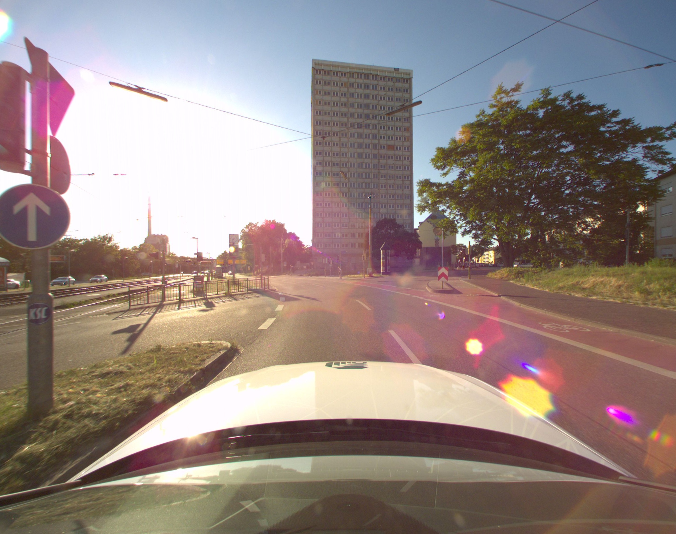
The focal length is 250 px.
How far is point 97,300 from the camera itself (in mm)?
15469

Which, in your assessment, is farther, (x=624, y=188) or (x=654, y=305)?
(x=624, y=188)

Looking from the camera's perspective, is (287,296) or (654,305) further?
(287,296)

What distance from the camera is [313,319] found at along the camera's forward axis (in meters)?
7.47

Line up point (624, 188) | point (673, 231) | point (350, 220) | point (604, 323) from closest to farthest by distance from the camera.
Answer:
1. point (604, 323)
2. point (624, 188)
3. point (673, 231)
4. point (350, 220)

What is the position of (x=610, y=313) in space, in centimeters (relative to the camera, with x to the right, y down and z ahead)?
(694, 122, 654)

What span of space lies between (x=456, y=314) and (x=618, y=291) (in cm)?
652

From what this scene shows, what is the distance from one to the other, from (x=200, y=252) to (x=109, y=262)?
78893 mm

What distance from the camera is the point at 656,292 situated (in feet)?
26.1

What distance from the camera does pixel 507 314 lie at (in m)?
7.37

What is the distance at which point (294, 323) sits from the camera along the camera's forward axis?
702 cm

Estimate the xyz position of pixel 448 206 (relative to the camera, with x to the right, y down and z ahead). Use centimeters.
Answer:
(1211, -662, 2896)

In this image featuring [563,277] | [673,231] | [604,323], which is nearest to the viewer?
[604,323]

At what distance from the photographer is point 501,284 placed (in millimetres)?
15044

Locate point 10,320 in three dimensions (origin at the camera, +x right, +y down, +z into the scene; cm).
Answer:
(-1224, 199, 930)

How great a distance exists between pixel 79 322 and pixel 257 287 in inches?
483

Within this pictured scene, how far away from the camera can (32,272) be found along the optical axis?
198 ft

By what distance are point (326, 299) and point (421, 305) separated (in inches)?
183

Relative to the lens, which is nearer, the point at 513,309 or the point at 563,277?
the point at 513,309

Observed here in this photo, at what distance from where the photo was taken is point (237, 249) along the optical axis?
26.9 meters

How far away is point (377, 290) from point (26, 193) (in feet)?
46.2

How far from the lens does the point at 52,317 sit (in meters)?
9.71

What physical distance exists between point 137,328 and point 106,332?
0.65 metres
